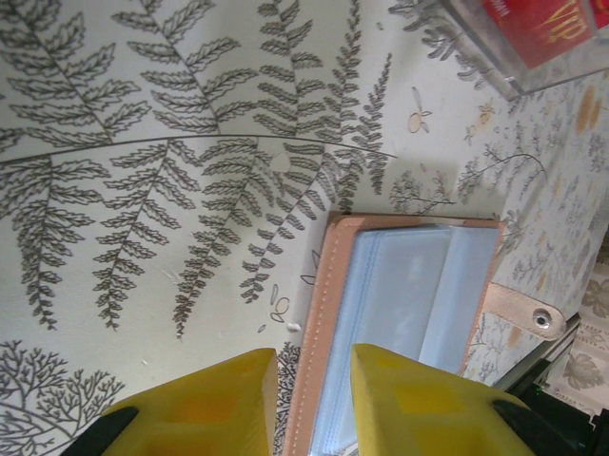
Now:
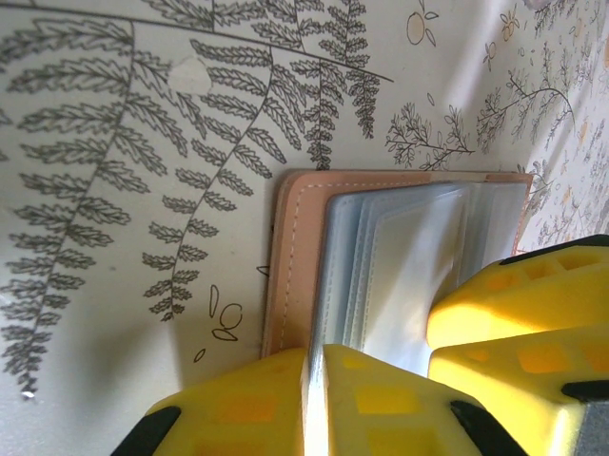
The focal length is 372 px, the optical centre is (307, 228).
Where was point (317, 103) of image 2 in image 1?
[347, 173]
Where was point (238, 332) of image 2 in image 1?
[285, 316]
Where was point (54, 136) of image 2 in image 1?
[215, 196]
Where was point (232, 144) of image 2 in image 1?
[296, 200]
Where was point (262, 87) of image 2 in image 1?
[316, 166]
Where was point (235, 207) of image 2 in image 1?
[294, 237]
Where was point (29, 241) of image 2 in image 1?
[195, 250]
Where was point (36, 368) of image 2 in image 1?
[185, 320]
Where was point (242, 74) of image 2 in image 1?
[307, 159]
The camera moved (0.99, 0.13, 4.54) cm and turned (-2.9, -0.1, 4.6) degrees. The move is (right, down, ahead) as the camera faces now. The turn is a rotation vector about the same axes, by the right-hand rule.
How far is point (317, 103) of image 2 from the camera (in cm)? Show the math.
Same point in image 1: (347, 173)
Lens distortion: small
Corrected for the turn = (347, 173) rotated by (2.9, 0.1, -4.6) degrees = (343, 151)
Shift in y = 151 − 103 = 48 px
Pixels from centre = 151 − 228 = -77 px
Depth = (focal length × move down − pixels from centre × move ahead) / shift = (372 × 0.13 − (-77) × 4.54) / 48 = (48.36 − (-349.58)) / 48 = 397.94 / 48 = 8.3 cm
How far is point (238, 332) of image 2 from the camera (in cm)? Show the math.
Same point in image 1: (285, 316)
Lens distortion: small
Corrected for the turn = (285, 316) rotated by (2.9, 0.1, -4.6) degrees = (292, 298)
Shift in x = 292 − 238 = 54 px
Pixels from centre = 292 − 307 = -15 px
Depth = (focal length × move right − pixels from centre × move ahead) / shift = (372 × 0.99 − (-15) × 4.54) / 54 = (368.28 − (-68.1)) / 54 = 436.38 / 54 = 8.1 cm
